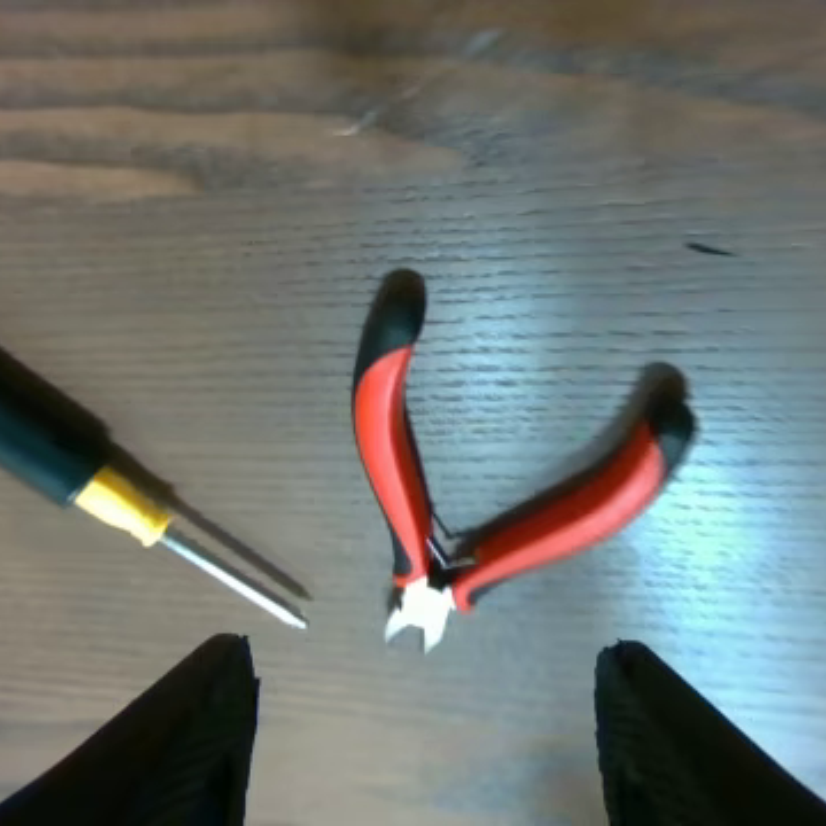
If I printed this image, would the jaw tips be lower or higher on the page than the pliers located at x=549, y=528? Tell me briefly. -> The jaw tips are lower in the image.
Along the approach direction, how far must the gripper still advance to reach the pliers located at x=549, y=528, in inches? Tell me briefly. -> Roughly 3.4 inches.
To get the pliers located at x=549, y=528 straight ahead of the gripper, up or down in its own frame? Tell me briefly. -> It's down.
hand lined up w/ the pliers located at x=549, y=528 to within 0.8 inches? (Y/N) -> N.
